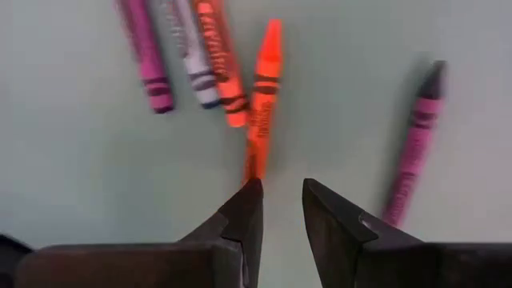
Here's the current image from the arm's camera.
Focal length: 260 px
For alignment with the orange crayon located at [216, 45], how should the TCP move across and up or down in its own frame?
Left 27 millimetres, then up 58 millimetres
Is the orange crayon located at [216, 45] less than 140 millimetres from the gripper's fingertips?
Yes
